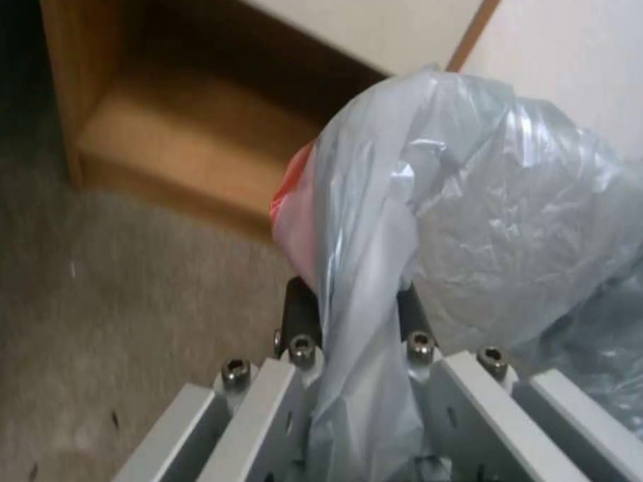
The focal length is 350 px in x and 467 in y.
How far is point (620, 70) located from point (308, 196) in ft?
2.588

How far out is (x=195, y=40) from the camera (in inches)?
23.03

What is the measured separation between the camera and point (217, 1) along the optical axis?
0.583 meters

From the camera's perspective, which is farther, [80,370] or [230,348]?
[230,348]

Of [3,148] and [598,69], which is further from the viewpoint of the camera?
[598,69]

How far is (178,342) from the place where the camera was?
0.428 m

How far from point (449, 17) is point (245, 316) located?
359mm

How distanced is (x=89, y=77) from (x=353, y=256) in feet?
1.450

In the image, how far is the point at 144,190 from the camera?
468 mm

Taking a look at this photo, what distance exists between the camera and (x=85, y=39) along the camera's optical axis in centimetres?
37.8

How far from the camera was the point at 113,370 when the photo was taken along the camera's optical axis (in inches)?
15.28

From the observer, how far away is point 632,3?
1.888 ft

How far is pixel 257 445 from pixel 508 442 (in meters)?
0.050

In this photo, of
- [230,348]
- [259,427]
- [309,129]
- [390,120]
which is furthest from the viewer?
[309,129]

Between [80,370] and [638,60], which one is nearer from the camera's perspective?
[80,370]

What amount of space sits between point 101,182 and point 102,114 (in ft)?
0.220

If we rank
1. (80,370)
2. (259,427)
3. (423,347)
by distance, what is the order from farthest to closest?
(80,370), (423,347), (259,427)

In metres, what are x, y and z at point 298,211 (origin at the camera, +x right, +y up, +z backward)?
(-0.009, 0.009, -0.136)

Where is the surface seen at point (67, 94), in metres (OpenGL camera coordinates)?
(-0.283, 0.122, -0.376)

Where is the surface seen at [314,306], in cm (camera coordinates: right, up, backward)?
(-0.3, -1.7, -12.0)

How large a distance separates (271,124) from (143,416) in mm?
366

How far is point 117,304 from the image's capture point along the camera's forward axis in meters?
0.419

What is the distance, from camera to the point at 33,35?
0.506m
